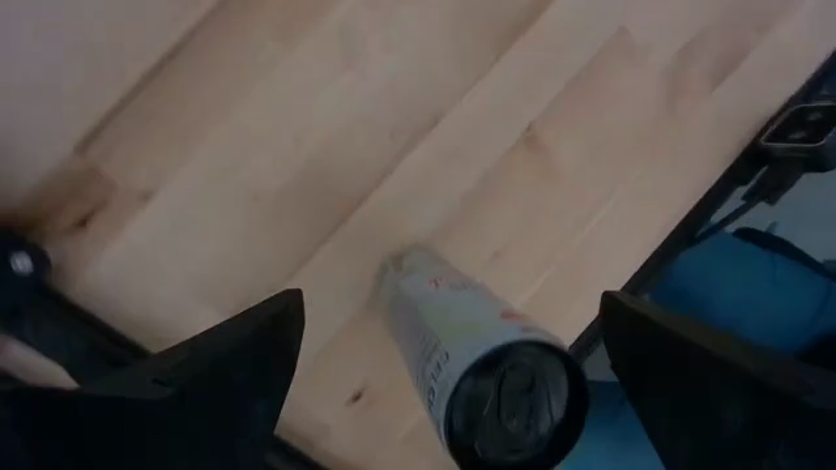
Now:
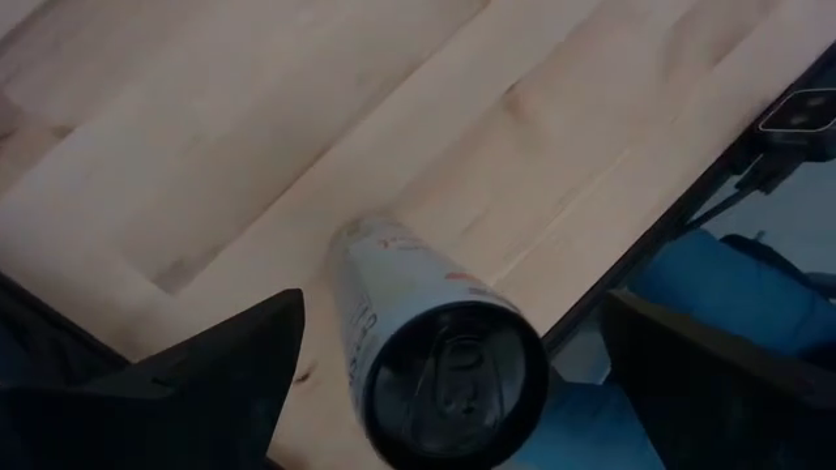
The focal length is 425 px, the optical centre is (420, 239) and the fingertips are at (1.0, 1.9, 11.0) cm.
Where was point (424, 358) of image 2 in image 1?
[489, 387]
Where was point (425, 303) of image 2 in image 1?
[487, 342]
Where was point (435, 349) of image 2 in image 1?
[497, 379]
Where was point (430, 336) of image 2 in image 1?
[493, 369]
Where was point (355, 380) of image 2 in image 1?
[435, 406]
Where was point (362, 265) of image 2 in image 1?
[422, 306]
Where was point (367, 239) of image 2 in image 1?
[416, 276]
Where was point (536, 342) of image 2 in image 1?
[576, 369]
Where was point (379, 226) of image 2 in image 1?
[424, 263]
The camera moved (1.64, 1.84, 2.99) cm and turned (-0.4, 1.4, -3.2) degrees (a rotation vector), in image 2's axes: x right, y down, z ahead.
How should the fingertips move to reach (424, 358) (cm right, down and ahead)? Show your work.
Match in image 1: (489, 387)
Lens distortion: small
Without the rotation = (489, 387) rotated by (0.4, -1.4, 3.2) degrees = (470, 386)
Disparity in x = 470 - 424 = 46 px
Pixels from centre = 470 - 420 = 50 px
Depth = (focal length · move right - pixels from centre · move ahead) / disparity = (425 · 1.64 - 50 · 2.99) / 46 = (697 - 149.5) / 46 = 547.5 / 46 = 11.9 cm
Right of the camera = (x - centre x) · depth / focal length = (424 - 420) · 11.9 / 425 = 0.1 cm
Down from the camera = (y - centre y) · depth / focal length = (358 - 239) · 11.9 / 425 = 3.3 cm
Offset = (right, down, depth) - fingertips = (0.1, 3.3, 11.9) - (1.0, 1.9, 11.0) = (-0.9, 1.4, 0.9) cm
Between the fingers? maybe
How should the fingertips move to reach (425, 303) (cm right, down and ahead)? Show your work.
Match in image 1: (487, 342)
Lens distortion: small
Without the rotation = (487, 342) rotated by (0.4, -1.4, 3.2) degrees = (471, 342)
Disparity in x = 471 - 425 = 46 px
Pixels from centre = 471 - 420 = 51 px
Depth = (focal length · move right - pixels from centre · move ahead) / disparity = (425 · 1.64 - 51 · 2.99) / 46 = (697 - 152.49) / 46 = 544.51 / 46 = 11.8 cm
Right of the camera = (x - centre x) · depth / focal length = (425 - 420) · 11.8 / 425 = 0.1 cm
Down from the camera = (y - centre y) · depth / focal length = (303 - 239) · 11.8 / 425 = 1.8 cm
Offset = (right, down, depth) - fingertips = (0.1, 1.8, 11.8) - (1.0, 1.9, 11.0) = (-0.9, -0.1, 0.8) cm
Between the fingers? maybe
